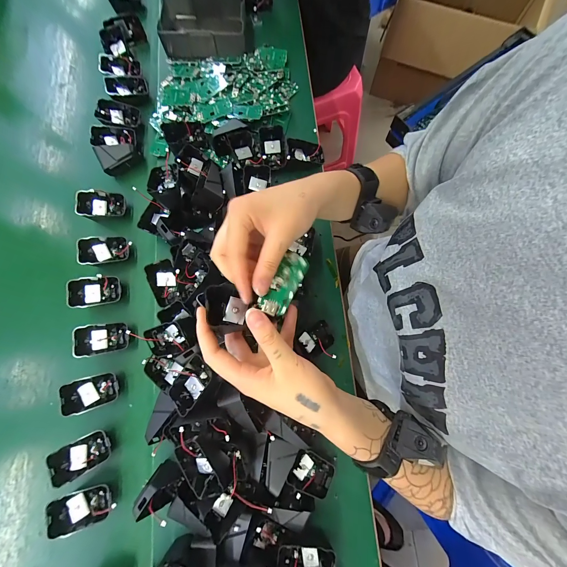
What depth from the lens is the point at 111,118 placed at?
18.29 inches

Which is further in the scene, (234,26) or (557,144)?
(234,26)

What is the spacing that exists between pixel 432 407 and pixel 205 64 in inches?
26.41

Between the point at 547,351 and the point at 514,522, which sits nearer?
the point at 547,351

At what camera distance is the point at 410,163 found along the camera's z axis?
1.035 feet

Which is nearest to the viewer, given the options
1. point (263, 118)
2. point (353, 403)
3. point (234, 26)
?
point (353, 403)

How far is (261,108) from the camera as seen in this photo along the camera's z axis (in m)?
0.458

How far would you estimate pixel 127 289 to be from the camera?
0.435m

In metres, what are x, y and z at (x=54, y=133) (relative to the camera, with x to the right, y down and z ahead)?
(-0.464, -0.304, 0.526)

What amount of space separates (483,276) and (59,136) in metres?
0.745

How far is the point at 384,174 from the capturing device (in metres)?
0.331

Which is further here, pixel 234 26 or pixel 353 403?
pixel 234 26

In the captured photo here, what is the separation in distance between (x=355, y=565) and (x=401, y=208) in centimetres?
47.6

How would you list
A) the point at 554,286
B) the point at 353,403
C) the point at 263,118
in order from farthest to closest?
the point at 263,118 > the point at 353,403 > the point at 554,286

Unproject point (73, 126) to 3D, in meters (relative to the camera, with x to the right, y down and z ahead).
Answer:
(-0.415, -0.311, 0.512)

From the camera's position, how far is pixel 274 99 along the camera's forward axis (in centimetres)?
46.9

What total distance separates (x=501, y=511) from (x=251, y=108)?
60.8cm

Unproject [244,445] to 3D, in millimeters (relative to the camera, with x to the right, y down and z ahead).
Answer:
(-48, 201, 321)

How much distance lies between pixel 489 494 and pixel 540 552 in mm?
44

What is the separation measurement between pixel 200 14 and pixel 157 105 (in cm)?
24.5

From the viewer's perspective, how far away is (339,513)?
351 mm

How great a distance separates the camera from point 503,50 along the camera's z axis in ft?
2.423

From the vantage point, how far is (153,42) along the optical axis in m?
0.551
